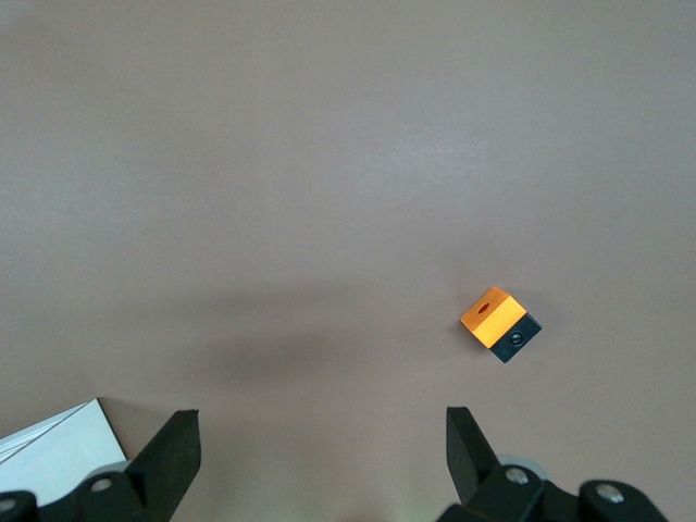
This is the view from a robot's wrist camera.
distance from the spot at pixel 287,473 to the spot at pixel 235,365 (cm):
19.8
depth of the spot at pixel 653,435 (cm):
65.8
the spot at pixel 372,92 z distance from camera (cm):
60.6
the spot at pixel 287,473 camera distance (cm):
68.1
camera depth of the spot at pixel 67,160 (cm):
62.7
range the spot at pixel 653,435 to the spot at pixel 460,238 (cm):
44.1
